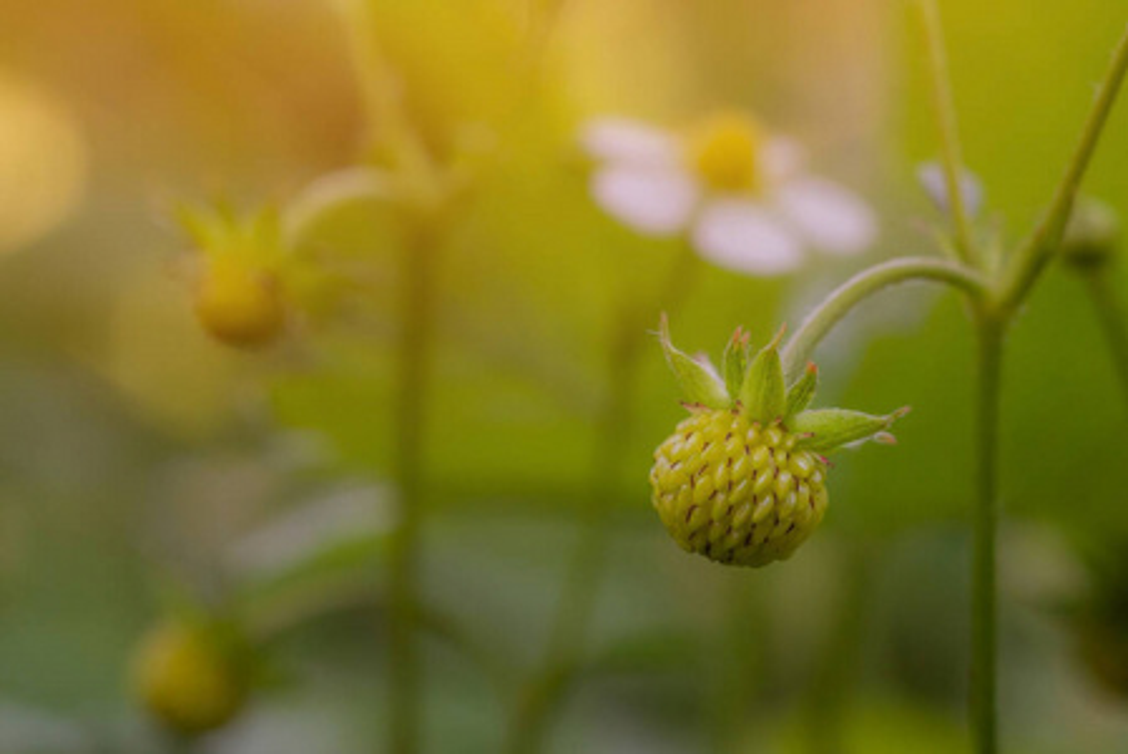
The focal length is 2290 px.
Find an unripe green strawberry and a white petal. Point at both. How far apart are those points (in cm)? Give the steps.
Unripe green strawberry: at (749, 456), depth ≈ 11.1 cm
White petal: at (744, 240), depth ≈ 15.5 cm
Difference in the image plane ≈ 1.4 cm
Depth difference = 15.5 - 11.1 = 4.4 cm
Distance = √(difference in the image plane² + depth difference²) = √(1.4² + 4.4²) = 4.6 cm
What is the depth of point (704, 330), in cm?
18.3
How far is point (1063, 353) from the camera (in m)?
0.161
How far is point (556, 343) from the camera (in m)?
0.195
